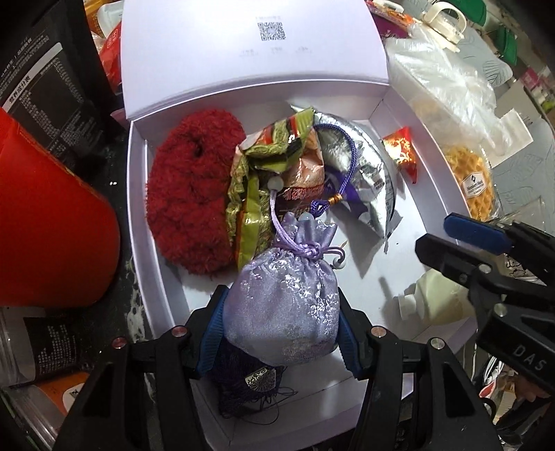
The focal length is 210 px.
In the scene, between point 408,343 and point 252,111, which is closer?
point 408,343

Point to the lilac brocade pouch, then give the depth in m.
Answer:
(283, 305), 0.087 m

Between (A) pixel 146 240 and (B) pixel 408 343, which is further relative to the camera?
(A) pixel 146 240

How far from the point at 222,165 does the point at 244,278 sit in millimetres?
64

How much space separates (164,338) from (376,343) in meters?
0.08

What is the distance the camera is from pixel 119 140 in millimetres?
157

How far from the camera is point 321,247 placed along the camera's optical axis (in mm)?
101

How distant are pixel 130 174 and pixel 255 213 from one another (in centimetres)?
7.6

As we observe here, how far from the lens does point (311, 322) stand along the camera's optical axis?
0.09 meters

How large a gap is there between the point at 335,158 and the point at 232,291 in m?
0.11

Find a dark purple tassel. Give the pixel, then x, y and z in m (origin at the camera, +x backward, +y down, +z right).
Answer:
[243,385], at (-0.107, 0.094, -0.020)

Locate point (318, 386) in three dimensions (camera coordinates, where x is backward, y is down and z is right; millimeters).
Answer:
(-127, 113, 31)

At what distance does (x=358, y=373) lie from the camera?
0.06 meters

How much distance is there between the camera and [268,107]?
0.14 meters

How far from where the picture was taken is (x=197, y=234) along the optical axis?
0.10m

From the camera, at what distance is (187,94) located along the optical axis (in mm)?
108

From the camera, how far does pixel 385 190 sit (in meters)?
0.12

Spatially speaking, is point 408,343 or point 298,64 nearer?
point 408,343

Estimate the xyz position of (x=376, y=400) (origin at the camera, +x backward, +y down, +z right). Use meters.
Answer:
(-0.043, 0.048, 0.029)
